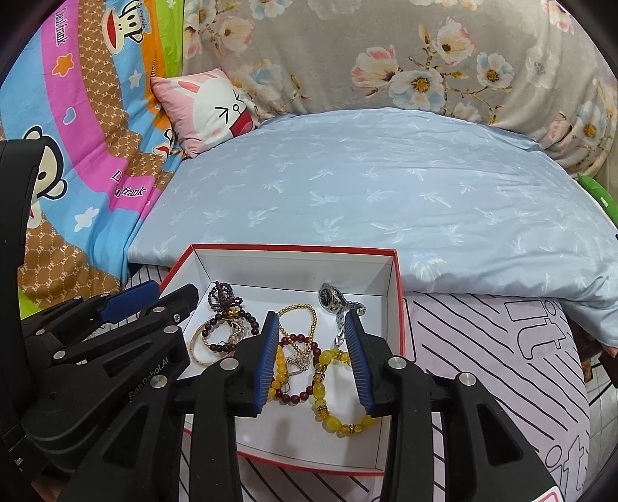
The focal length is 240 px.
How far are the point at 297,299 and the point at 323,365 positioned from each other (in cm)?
8.8

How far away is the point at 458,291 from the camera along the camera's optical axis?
0.728 ft

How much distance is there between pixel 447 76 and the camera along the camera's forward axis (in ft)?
1.853

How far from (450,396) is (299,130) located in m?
0.787

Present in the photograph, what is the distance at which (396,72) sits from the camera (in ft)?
2.053

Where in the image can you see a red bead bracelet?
(297, 340)

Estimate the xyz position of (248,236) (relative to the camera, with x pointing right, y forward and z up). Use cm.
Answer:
(-7.9, 30.0, 3.0)

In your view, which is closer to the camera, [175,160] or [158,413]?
[158,413]

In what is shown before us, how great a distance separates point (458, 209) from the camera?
0.972ft

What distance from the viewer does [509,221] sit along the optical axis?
26.6 cm

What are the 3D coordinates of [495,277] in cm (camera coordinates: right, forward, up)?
(20.2, 20.4, -1.9)

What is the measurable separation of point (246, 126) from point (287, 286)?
809mm

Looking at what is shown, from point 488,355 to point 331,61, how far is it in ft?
3.102

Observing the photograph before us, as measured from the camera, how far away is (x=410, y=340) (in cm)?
20.4

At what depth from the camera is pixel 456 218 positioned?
281 mm

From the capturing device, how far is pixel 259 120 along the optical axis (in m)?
0.871

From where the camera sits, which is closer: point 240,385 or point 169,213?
point 240,385

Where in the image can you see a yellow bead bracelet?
[329, 390]
